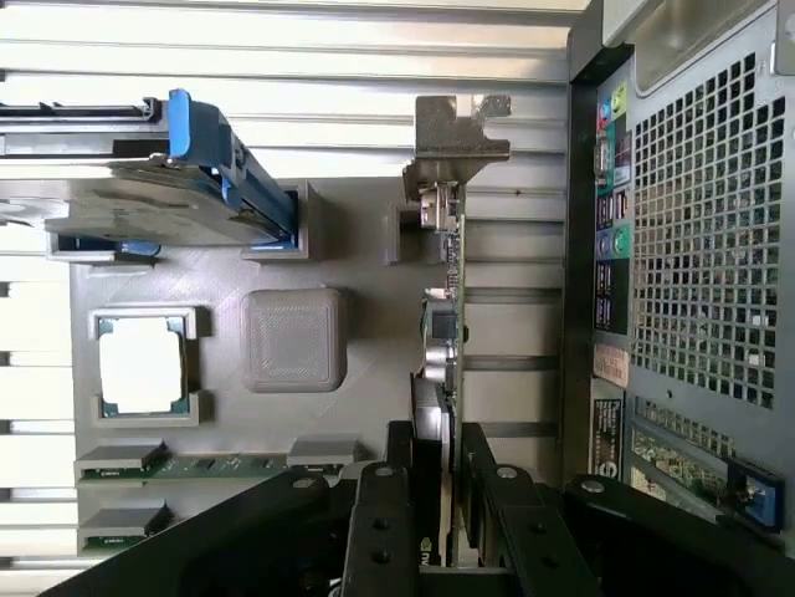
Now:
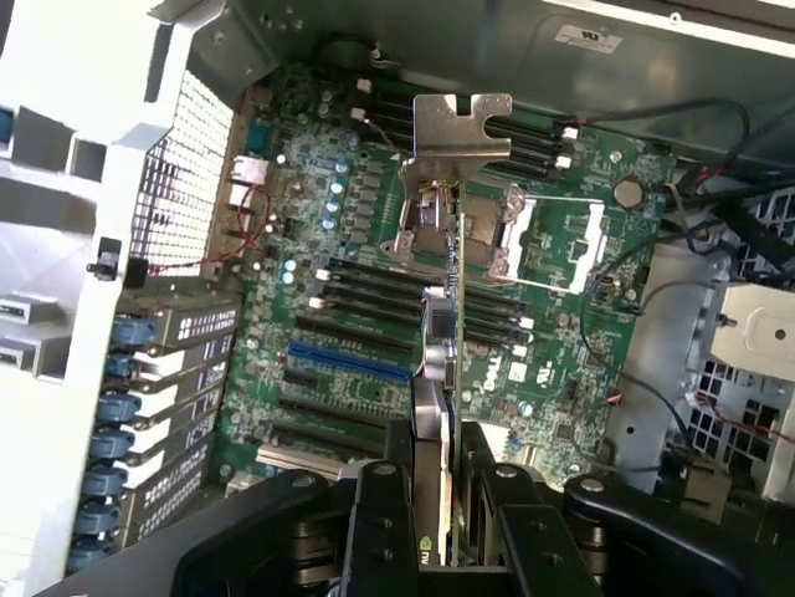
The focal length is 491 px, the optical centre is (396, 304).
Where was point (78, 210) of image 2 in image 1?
[366, 308]
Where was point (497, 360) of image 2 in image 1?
out of view
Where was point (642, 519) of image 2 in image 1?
on the gripper
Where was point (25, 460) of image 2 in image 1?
out of view
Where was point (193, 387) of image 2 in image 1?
hidden
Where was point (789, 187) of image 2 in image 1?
out of view
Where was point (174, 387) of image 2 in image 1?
hidden
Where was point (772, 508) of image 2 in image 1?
out of view
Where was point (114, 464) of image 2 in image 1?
out of view
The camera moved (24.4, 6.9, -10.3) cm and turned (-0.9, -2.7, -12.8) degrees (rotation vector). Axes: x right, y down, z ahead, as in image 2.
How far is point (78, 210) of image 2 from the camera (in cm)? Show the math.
In image 1: (366, 308)
Lens distortion: small
Without the rotation = (366, 308) rotated by (0.9, 2.7, 12.8) degrees = (390, 296)
Disparity in x = 390 - 78 = 312 px
Pixels from centre = 390 - 396 = -6 px
Depth = (focal length * move right - pixels from centre * move ahead) / disparity = (491 * 24.4 - (-6) * (-10.3)) / 312 = (11980.4 - 61.8) / 312 = 11918.6 / 312 = 38.2 cm
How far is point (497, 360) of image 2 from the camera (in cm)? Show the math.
In image 1: out of view, so can't triangulate
Depth: about 35.8 cm
